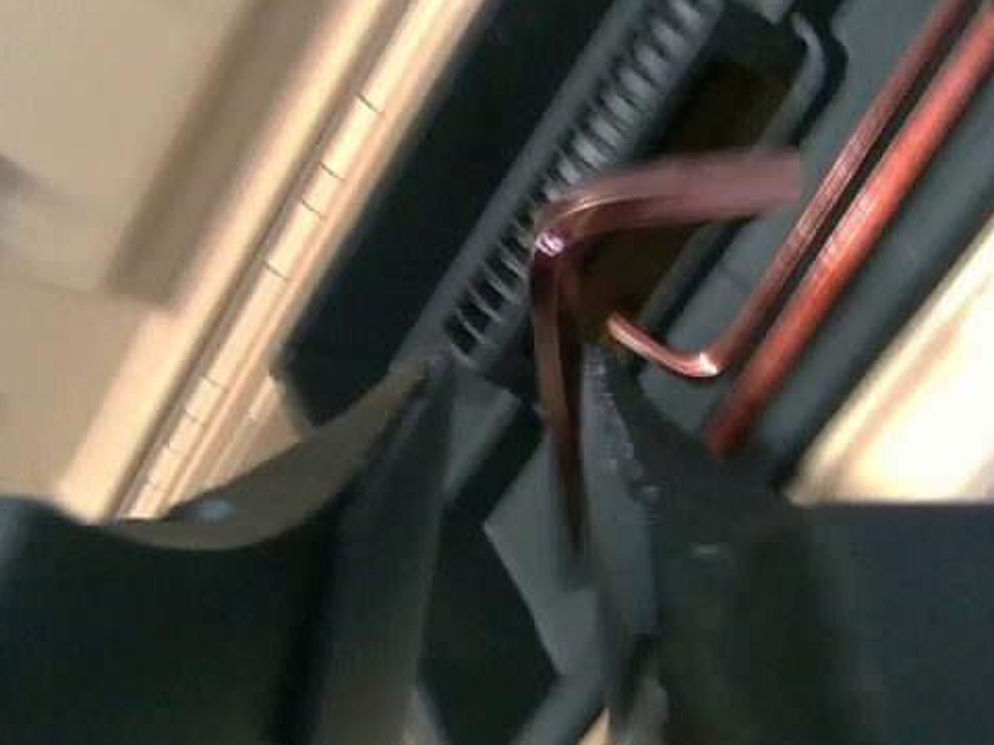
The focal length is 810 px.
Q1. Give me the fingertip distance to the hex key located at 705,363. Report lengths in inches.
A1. Around 3.6 in, I'd say.

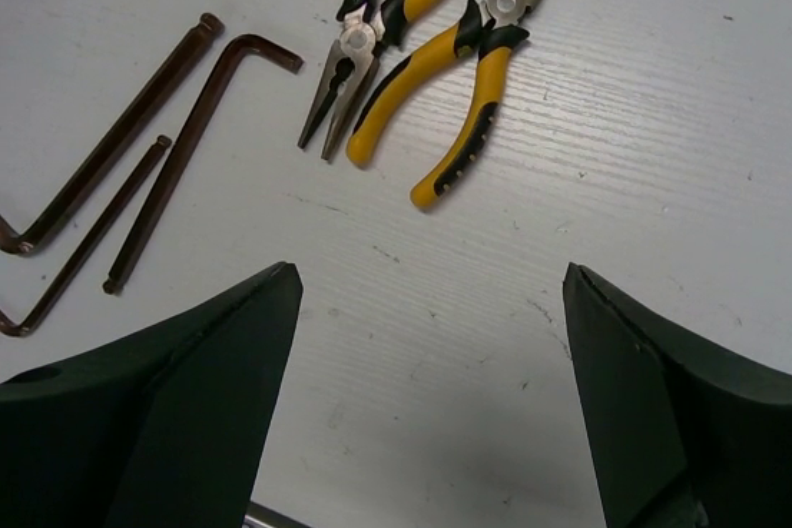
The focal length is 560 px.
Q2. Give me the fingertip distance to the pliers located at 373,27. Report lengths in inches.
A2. Around 6.7 in, I'd say.

